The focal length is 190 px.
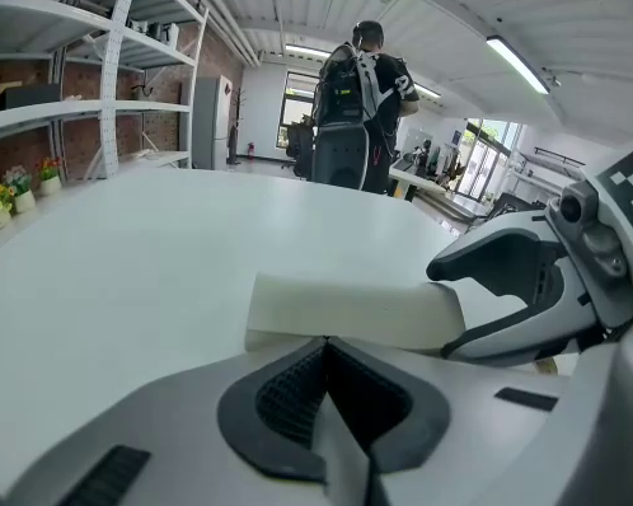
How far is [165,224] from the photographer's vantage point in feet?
0.70

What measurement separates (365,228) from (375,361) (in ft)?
0.85

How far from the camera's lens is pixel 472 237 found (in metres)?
0.15

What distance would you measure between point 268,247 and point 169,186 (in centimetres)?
28.5

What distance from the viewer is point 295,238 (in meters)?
0.24

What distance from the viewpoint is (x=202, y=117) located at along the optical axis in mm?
2009

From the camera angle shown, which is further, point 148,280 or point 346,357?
point 148,280

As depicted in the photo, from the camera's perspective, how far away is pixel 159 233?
0.20m

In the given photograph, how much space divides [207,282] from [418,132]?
5.92m

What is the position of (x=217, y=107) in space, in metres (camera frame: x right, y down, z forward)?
(-1.300, -1.876, 1.974)

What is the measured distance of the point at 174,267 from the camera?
159 mm

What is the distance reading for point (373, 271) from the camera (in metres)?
0.21

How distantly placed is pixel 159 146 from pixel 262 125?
310.3 centimetres

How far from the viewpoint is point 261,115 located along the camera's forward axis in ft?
13.34

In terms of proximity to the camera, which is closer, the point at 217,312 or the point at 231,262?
the point at 217,312

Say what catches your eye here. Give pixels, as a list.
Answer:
- broad white worktable (106, 265)

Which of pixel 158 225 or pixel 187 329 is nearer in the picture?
pixel 187 329

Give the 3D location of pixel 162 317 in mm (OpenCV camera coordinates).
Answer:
(-112, 47, 116)
